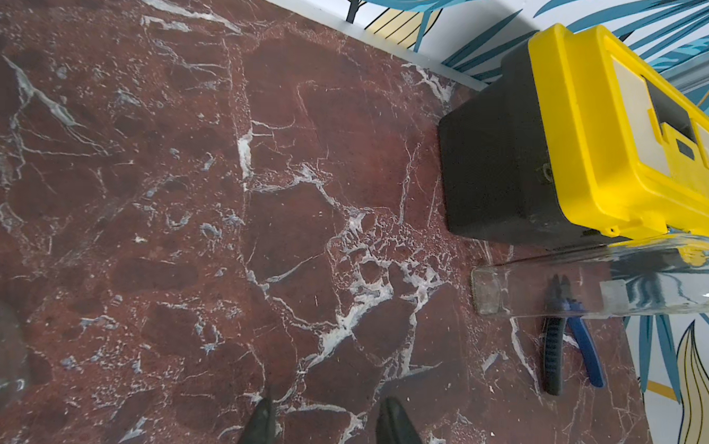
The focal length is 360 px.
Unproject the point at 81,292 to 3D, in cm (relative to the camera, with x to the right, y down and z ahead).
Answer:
(-17.2, 4.1, 21.2)

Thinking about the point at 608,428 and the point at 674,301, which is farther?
the point at 608,428

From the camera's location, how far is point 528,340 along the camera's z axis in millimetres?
469

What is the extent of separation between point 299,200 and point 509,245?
1.025 feet

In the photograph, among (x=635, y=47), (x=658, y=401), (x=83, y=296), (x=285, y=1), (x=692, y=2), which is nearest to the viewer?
(x=83, y=296)

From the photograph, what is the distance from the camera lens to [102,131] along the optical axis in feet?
0.776

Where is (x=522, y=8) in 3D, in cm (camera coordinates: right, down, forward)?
(20.8, -25.2, 45.8)

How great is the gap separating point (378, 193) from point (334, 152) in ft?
0.204

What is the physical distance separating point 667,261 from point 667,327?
0.443 meters

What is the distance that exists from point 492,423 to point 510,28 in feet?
1.500

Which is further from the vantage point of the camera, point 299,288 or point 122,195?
point 299,288

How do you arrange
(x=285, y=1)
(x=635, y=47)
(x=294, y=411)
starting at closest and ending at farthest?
(x=294, y=411)
(x=285, y=1)
(x=635, y=47)

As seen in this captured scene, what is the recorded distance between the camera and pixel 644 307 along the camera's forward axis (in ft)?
1.007

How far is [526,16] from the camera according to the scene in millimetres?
472

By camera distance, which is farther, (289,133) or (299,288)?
(289,133)

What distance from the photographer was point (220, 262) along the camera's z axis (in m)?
0.267

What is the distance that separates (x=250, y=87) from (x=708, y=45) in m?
0.691

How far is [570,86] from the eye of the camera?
0.318 m

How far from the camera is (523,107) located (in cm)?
34.7

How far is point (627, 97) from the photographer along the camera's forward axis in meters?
0.327

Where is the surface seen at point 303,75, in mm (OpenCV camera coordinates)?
(-53, -139, 353)

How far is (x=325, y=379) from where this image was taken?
0.975 ft

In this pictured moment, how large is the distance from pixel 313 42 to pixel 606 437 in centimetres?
61.1
